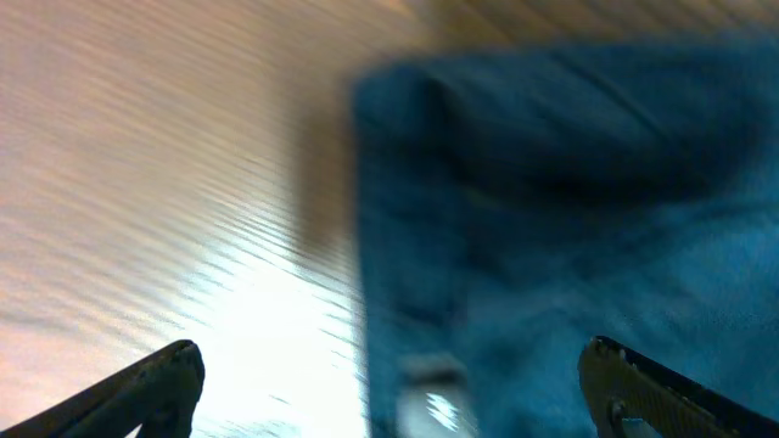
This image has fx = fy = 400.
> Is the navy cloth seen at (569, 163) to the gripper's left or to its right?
Right
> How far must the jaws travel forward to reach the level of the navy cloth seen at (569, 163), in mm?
100 millimeters
